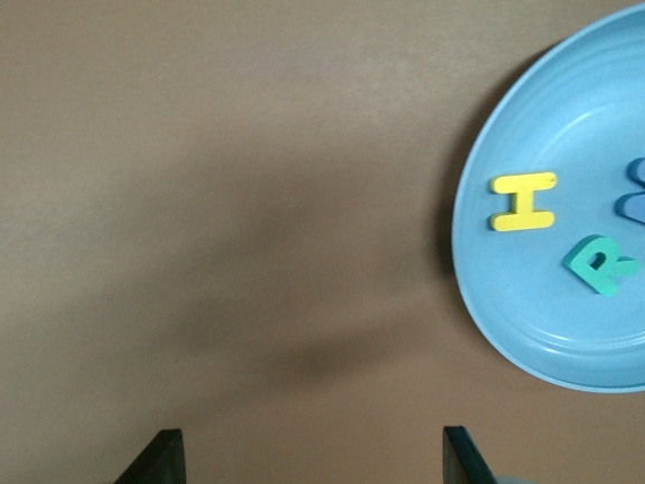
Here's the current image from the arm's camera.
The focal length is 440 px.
Which way to the blue plate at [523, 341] from the tool tip, left or right?
right
Operator here: in the gripper camera, should I jog up or down to aim at the blue plate?
up
how far ahead along the gripper direction is the blue plate
(in cm) A rough figure will do.
9
